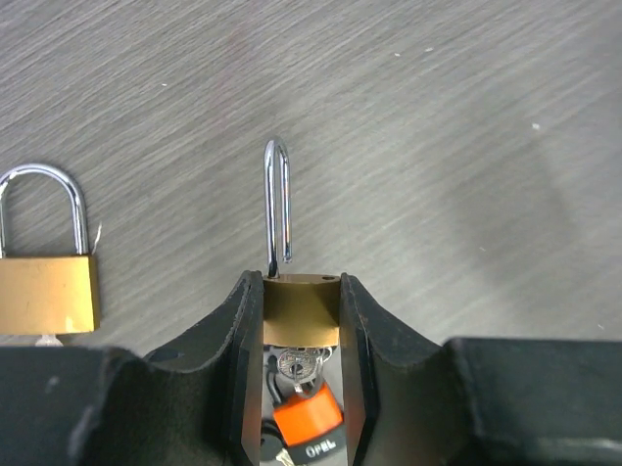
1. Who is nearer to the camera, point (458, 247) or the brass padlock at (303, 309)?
brass padlock at (303, 309)
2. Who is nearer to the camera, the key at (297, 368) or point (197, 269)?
key at (297, 368)
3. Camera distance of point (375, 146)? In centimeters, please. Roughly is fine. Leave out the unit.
26
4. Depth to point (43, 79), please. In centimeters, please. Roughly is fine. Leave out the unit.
24
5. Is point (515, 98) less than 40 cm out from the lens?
Yes.
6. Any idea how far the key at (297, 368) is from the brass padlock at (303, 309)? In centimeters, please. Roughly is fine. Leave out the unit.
3
